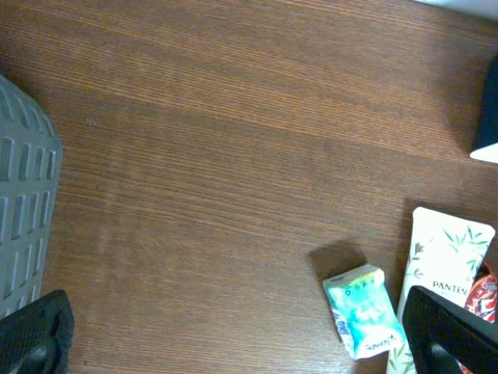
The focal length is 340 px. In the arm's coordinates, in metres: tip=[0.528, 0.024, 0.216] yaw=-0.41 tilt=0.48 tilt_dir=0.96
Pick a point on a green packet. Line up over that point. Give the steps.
Green packet: pixel (369, 328)
Going straight down, the gripper lands at: (215, 225)
Offset right in the image ≈ 0.135 m
Offset up in the image ≈ -0.088 m
Image right, in the arm's axes = (cos(yaw), sin(yaw)) = (cos(-0.41), sin(-0.41)) = (0.917, -0.399)
Image up, in the arm's axes = (-sin(yaw), cos(yaw)) = (0.399, 0.917)
Move = offset right × image right + offset up × image up = 0.135 × (0.917, -0.399) + (-0.088) × (0.399, 0.917) = (0.089, -0.135) m
Goal = tip + move = (0.528, 0.024) + (0.089, -0.135) = (0.617, -0.111) m
Length of the move = √(0.089² + (-0.135)²) = 0.162 m
Lined up already (within 0.02 m)? 0.162 ≥ 0.02, so no
